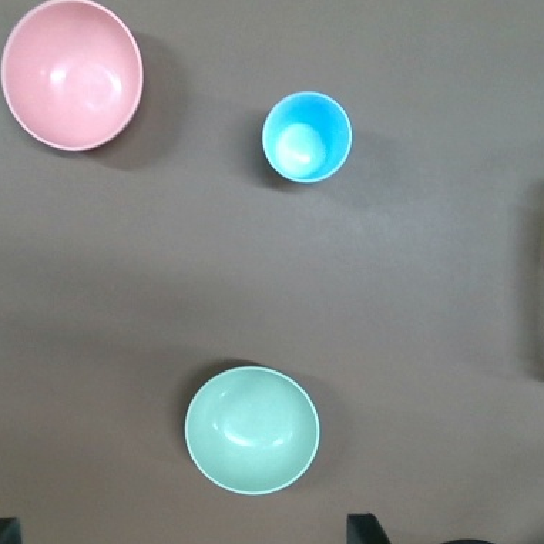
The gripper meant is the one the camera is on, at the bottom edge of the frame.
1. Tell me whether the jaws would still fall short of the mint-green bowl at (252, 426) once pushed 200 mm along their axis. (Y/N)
Y
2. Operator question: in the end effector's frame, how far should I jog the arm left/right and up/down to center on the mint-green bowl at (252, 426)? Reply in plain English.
The sideways and vertical offset from the gripper's axis to the mint-green bowl at (252, 426) is 47 mm right and 104 mm down.
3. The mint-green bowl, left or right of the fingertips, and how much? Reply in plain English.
The horizontal offset in the image from the tool tip to the mint-green bowl is 47 mm right.
